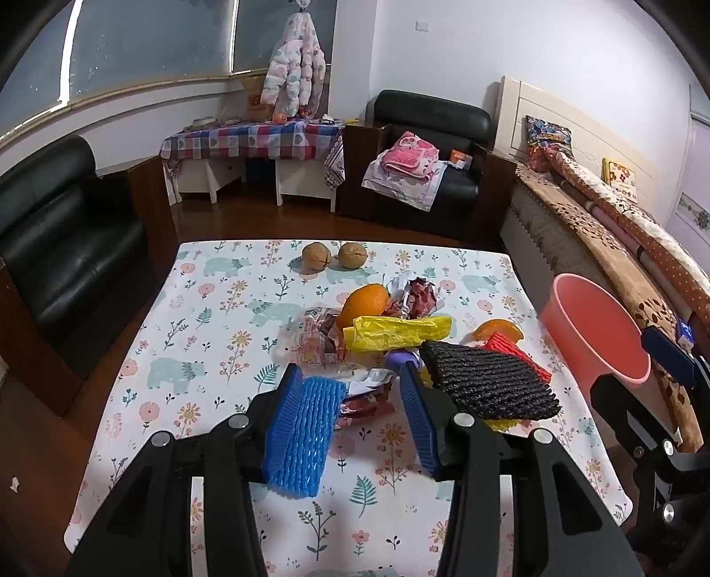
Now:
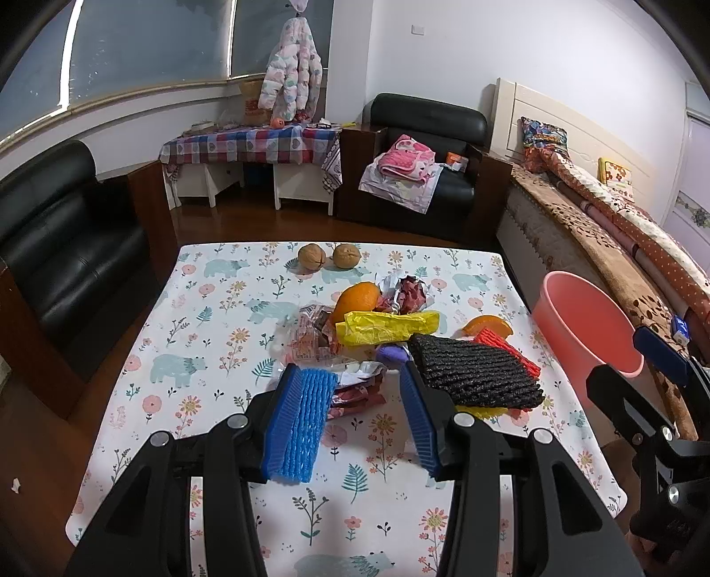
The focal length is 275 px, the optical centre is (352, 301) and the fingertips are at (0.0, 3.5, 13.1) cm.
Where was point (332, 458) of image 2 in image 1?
[339, 470]
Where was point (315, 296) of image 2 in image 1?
[320, 297]
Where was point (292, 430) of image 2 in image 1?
[297, 443]
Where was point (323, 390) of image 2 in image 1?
[331, 400]
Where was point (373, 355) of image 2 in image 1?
[382, 360]
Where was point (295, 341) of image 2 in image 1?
[300, 346]
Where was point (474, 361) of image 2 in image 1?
[490, 370]
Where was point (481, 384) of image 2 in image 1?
[498, 396]
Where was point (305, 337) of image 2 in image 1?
[310, 342]
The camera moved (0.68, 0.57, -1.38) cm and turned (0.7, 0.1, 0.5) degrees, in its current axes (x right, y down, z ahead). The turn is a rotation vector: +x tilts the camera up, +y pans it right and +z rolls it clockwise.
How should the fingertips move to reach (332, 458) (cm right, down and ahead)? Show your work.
In image 1: (339, 470)
Lens distortion: too large to triangulate
Estimated depth ≈ 18.7 cm
Right of the camera ≈ -1.6 cm
Down from the camera ≈ 12.2 cm
From the fingertips = (right, down, depth) - fingertips = (-1.6, 12.2, 18.7) - (0.0, 3.5, 13.1) = (-1.6, 8.7, 5.6) cm
Between the fingers? no
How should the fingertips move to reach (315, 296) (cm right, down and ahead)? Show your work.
In image 1: (320, 297)
Lens distortion: small
Corrected for the turn = (320, 297) rotated by (-0.7, -0.1, -0.5) degrees = (319, 301)
Parallax in y = 301 - 296 = 5 px, too small to triangulate
Estimated depth ≈ 32.7 cm
Right of the camera = (x - centre x) · depth / focal length = (315 - 352) · 32.7 / 275 = -4.4 cm
Down from the camera = (y - centre y) · depth / focal length = (296 - 301) · 32.7 / 275 = -0.6 cm
From the fingertips = (right, down, depth) - fingertips = (-4.4, -0.6, 32.7) - (0.0, 3.5, 13.1) = (-4.4, -4.1, 19.6) cm
Between the fingers? no
